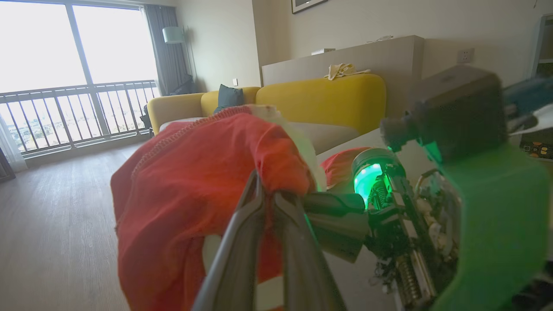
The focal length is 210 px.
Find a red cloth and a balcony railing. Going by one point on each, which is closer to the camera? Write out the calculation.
Red cloth: at (179, 182), depth ≈ 12.2 cm
Balcony railing: at (58, 118), depth ≈ 266.1 cm
Depths: 12.2 < 266.1
Closer to the camera: red cloth
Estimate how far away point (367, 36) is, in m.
1.728
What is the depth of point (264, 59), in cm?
240.2
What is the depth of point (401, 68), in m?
1.337
